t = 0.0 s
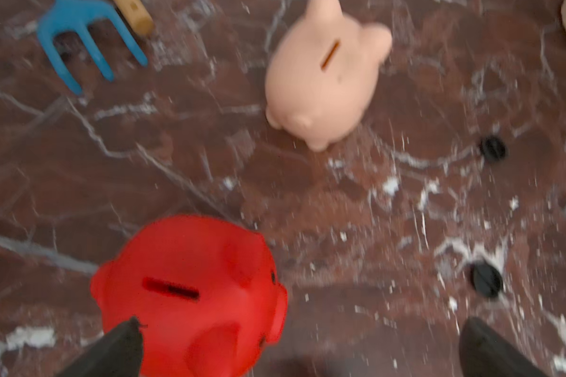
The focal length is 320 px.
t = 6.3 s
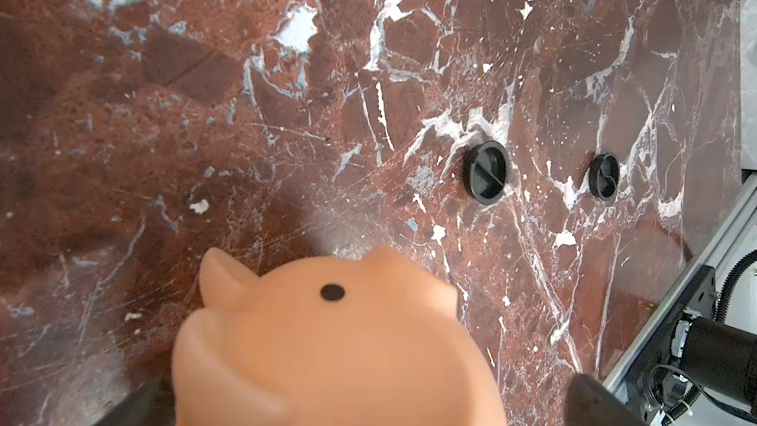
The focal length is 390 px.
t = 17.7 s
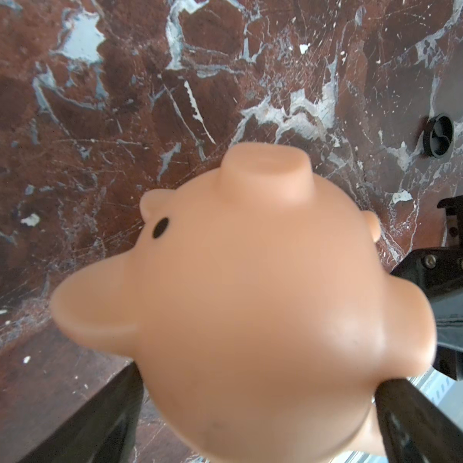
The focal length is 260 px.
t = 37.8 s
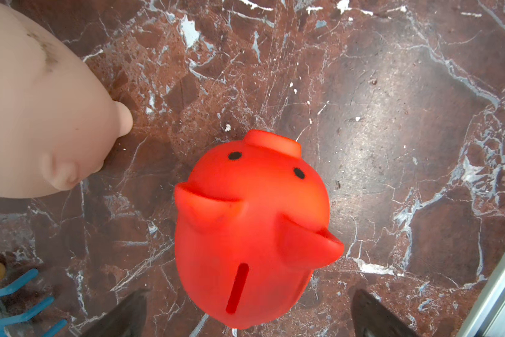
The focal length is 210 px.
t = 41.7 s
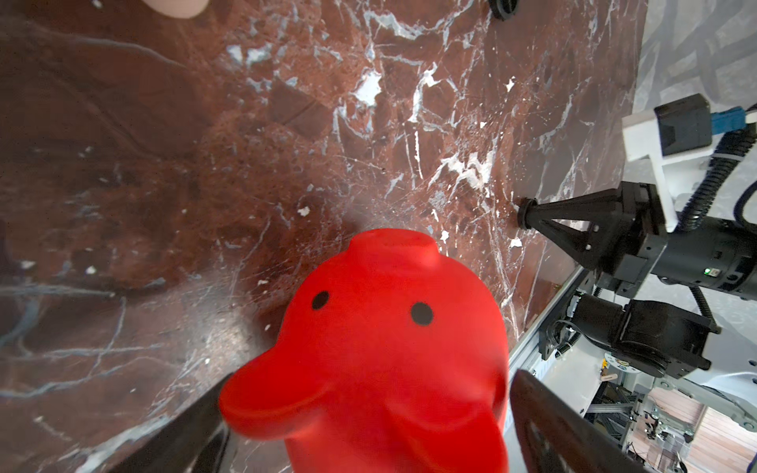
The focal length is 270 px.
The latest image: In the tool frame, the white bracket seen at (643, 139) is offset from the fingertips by 8 in right, 2 in up and 6 in forward.
